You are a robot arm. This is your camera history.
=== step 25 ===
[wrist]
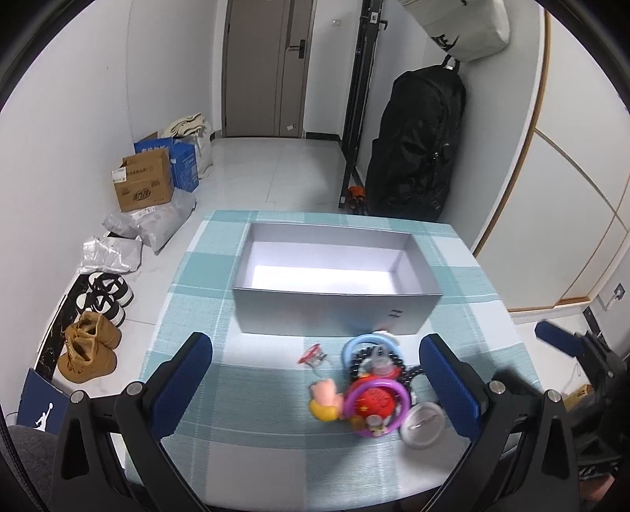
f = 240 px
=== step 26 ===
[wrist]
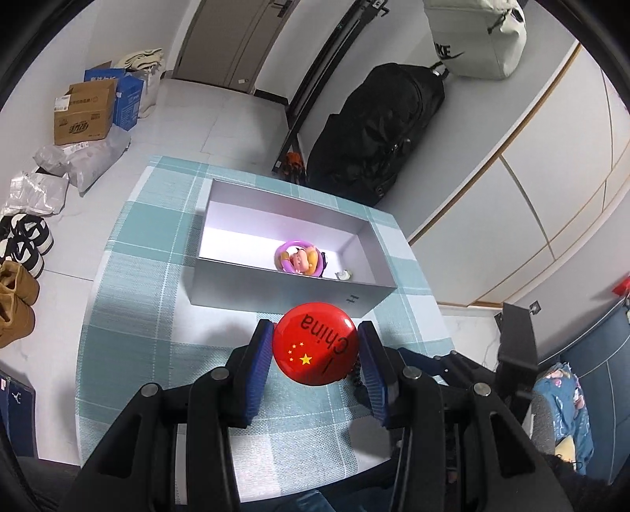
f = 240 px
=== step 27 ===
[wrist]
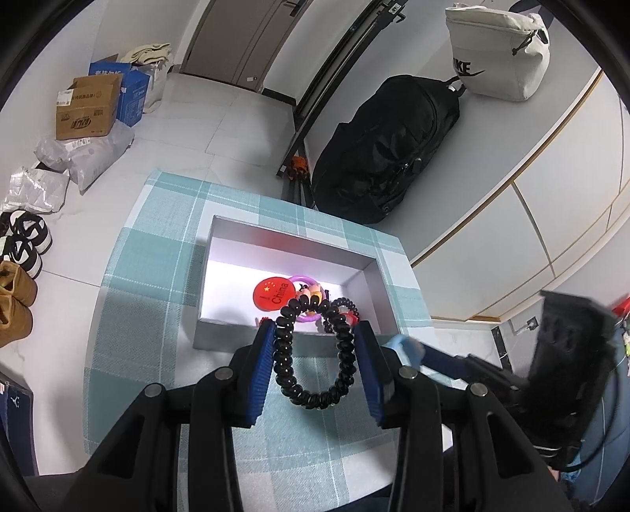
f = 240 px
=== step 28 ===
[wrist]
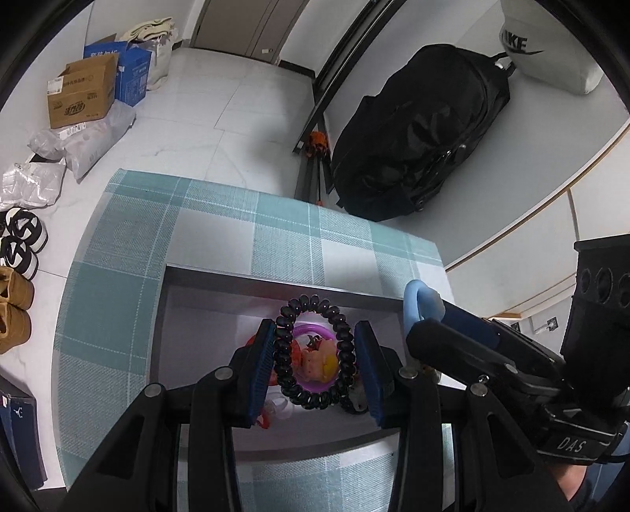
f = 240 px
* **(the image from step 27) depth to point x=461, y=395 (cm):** 6.7
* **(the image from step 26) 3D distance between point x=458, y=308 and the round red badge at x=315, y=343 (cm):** 122.5
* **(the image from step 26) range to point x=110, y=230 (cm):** 56.7
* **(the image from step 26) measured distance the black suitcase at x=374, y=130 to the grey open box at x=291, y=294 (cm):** 43.9
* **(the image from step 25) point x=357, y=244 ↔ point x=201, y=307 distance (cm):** 18.5
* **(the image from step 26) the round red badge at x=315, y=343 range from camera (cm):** 11.0
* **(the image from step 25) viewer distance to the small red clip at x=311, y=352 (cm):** 19.4
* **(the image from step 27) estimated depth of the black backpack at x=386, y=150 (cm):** 45.0
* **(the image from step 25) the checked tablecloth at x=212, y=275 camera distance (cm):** 26.7
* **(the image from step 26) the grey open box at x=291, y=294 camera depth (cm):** 19.6
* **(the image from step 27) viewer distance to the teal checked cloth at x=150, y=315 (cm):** 17.0
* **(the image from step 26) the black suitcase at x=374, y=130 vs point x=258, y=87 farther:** point x=258, y=87
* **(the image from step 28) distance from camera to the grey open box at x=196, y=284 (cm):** 12.8
